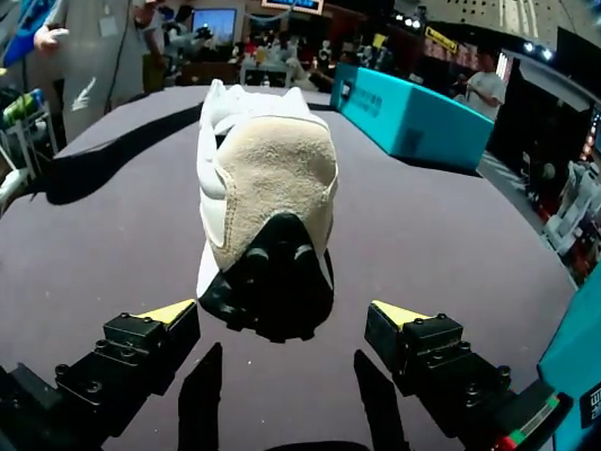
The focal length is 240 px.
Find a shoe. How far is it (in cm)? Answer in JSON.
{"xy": [266, 167], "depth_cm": 8.9}
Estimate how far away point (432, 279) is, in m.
0.186
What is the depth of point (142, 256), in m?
0.167
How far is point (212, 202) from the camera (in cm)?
10.8
